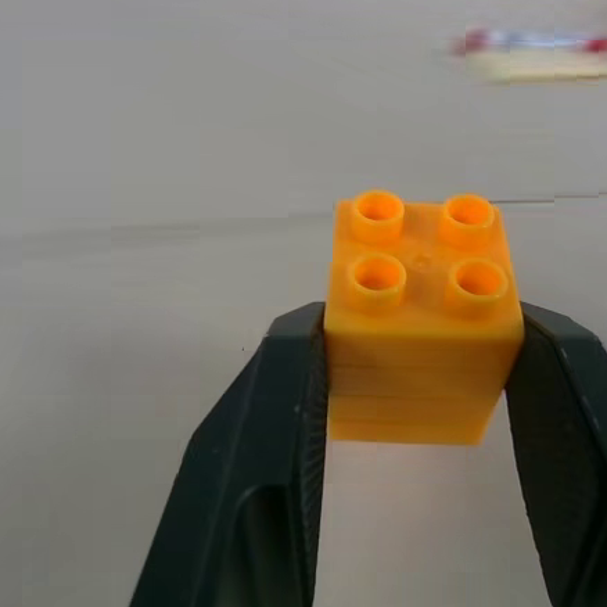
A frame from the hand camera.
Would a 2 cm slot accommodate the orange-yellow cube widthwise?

no

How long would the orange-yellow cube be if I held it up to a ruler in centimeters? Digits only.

4.5

